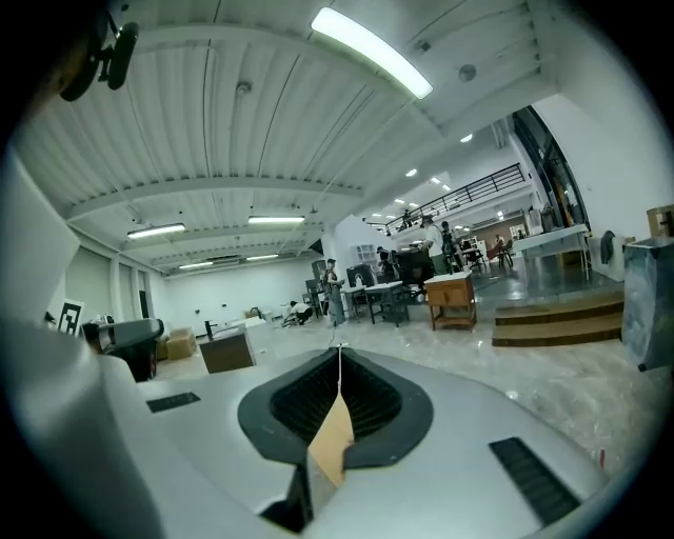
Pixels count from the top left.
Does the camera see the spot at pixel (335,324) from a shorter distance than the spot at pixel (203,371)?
No.

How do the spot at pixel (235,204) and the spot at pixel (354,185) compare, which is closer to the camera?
spot at pixel (235,204)

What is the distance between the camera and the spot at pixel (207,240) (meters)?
3.39

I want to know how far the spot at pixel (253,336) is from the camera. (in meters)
2.62

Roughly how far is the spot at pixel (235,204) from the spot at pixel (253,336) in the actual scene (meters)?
2.48

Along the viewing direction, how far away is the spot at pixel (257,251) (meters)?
4.47

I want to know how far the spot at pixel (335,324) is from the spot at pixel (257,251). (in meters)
3.13

